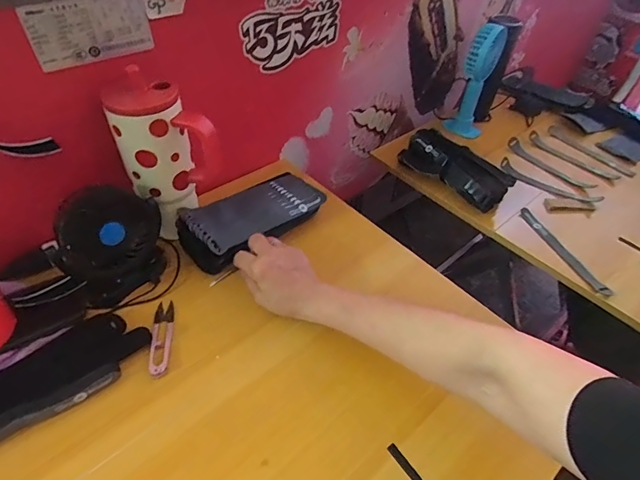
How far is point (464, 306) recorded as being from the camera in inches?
21.25

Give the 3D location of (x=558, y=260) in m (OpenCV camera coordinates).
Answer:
(0.394, 0.033, 0.666)

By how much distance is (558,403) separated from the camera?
315 millimetres

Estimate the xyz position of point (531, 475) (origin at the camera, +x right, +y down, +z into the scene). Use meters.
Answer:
(0.198, 0.220, 0.377)

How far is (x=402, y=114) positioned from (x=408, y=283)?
51.4cm

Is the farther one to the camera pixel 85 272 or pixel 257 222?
pixel 257 222

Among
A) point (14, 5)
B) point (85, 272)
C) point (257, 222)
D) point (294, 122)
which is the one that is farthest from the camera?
point (294, 122)

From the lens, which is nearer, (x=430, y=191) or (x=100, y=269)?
(x=100, y=269)

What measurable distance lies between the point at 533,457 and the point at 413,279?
0.241 meters

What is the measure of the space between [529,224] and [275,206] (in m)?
0.460

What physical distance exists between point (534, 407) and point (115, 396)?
41.0 centimetres

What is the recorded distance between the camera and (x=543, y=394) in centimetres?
32.3

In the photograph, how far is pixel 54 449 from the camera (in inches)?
15.60

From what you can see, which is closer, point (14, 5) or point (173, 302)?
point (14, 5)

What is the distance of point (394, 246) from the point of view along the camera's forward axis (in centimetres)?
59.1

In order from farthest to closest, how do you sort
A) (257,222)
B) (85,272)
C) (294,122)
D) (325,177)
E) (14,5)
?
(325,177), (294,122), (257,222), (85,272), (14,5)

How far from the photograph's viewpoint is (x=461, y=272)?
127.5 centimetres

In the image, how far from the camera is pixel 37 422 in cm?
40.4

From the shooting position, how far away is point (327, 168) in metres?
0.866

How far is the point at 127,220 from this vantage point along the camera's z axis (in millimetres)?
501

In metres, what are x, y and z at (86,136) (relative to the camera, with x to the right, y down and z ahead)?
(-0.283, -0.125, 0.488)

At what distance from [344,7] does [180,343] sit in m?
0.550

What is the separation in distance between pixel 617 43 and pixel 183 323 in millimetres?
1558
